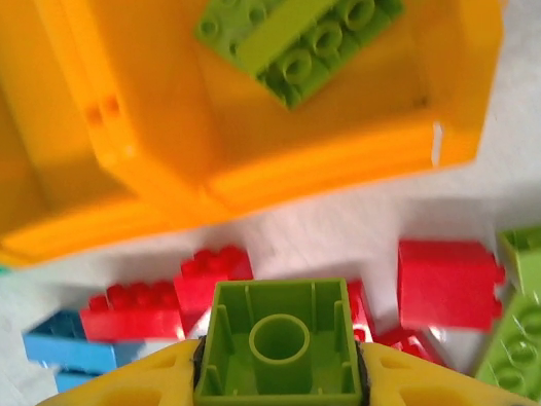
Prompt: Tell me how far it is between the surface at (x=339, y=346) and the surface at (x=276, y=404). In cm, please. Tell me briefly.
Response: Roughly 2.4cm in a straight line.

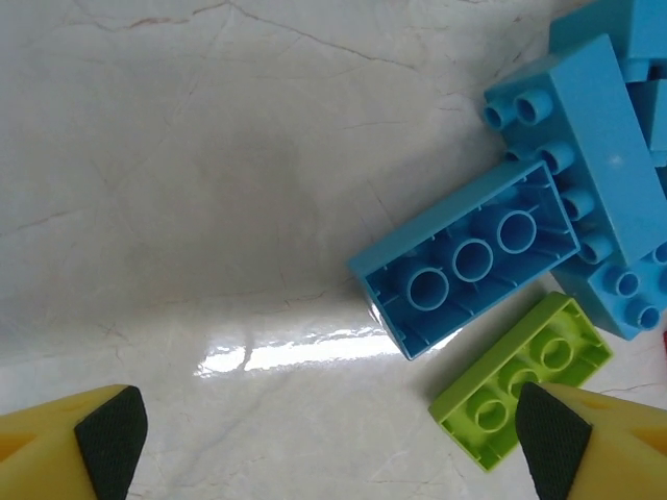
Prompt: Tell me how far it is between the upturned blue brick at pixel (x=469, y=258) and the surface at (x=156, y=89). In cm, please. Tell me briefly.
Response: Roughly 10.5cm in a straight line.

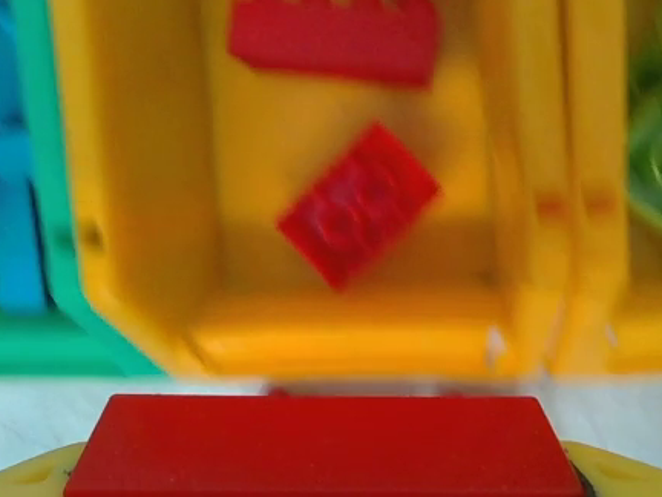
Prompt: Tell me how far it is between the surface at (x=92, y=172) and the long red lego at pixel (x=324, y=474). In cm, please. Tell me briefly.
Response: Roughly 11.3cm in a straight line.

